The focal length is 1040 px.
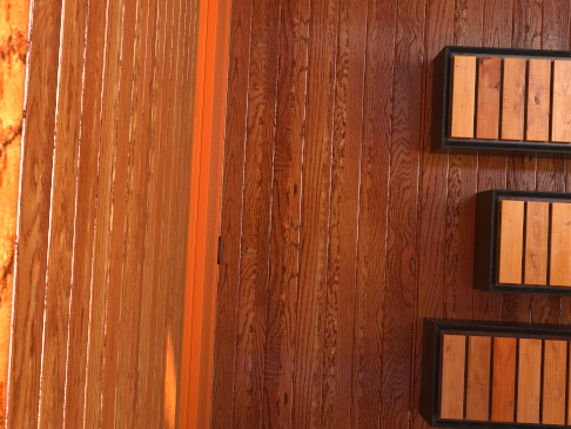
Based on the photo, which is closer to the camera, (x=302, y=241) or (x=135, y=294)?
(x=135, y=294)

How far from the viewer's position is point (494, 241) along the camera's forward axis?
398 cm

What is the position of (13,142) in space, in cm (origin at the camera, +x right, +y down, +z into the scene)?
(-22, -6, 82)

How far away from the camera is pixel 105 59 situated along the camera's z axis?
3.89 ft

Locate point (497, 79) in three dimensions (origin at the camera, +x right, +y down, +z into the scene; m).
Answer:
(0.80, -0.51, 3.97)

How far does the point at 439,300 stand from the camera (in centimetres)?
427

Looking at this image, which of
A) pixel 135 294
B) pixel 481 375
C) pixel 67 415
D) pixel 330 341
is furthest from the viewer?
pixel 330 341

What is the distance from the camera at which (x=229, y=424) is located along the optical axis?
167 inches

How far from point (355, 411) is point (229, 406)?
1.67 feet

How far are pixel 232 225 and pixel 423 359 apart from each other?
94 centimetres

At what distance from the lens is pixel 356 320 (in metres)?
4.26

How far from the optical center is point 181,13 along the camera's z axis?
205 cm

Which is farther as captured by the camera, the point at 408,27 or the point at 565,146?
the point at 408,27

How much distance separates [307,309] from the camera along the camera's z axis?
426 cm

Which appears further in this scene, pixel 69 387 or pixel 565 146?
pixel 565 146

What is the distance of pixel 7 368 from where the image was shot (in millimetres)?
817

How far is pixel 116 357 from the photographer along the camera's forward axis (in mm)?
1400

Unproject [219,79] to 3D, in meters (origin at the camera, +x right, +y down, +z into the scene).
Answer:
(-0.25, -0.50, 3.85)

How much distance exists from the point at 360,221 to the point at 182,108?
2173mm

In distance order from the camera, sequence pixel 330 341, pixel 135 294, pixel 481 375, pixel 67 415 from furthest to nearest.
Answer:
pixel 330 341, pixel 481 375, pixel 135 294, pixel 67 415

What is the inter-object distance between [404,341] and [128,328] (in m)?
2.87

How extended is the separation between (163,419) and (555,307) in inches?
100

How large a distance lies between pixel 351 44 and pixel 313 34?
164 mm
